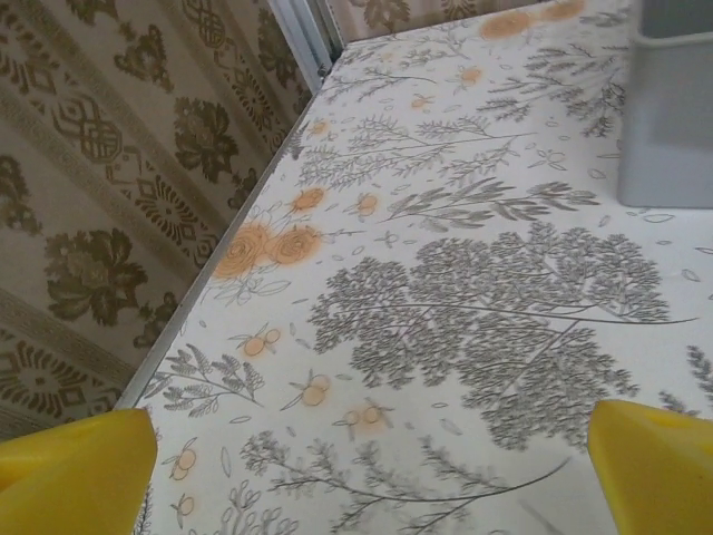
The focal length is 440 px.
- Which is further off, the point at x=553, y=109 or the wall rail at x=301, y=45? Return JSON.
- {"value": "wall rail at x=301, y=45"}
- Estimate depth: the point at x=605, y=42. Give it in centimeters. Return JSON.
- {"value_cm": 27.9}
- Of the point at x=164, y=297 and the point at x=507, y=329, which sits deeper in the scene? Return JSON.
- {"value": "point at x=164, y=297"}
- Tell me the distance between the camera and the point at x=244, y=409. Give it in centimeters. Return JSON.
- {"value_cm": 20.4}
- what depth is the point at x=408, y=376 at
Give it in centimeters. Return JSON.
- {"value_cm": 18.6}
